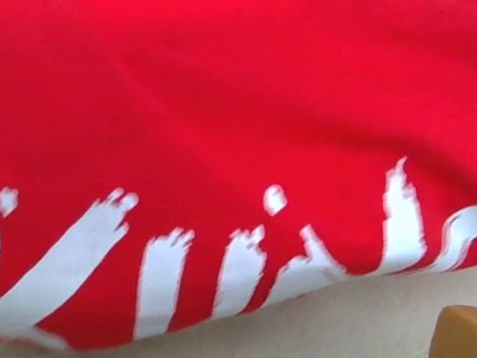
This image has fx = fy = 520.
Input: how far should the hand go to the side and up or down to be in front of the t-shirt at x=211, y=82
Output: Slide 1.0 centimetres to the right and 3.1 centimetres up.
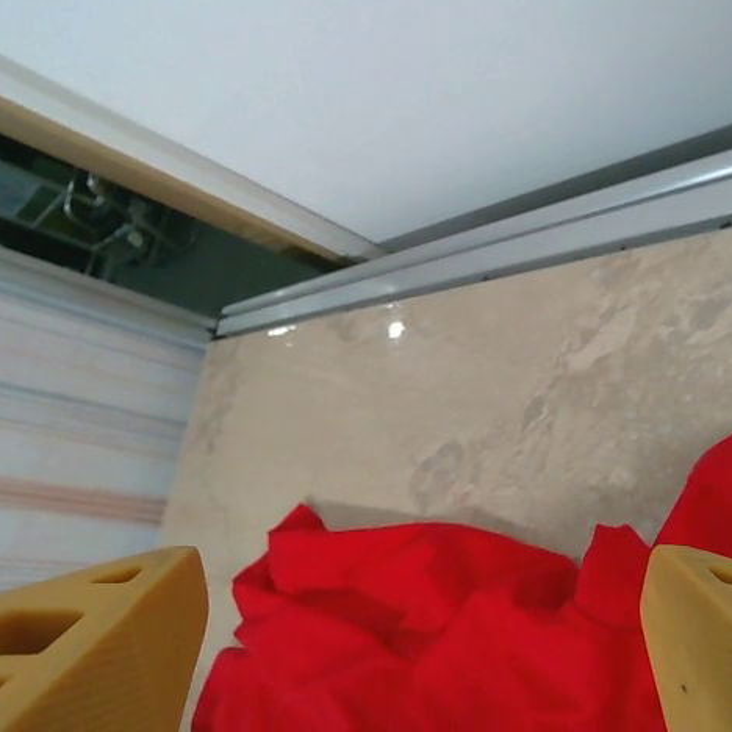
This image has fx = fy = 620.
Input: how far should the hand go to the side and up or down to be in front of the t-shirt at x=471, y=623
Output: Slide 2.5 centimetres to the right and 20.3 centimetres down.
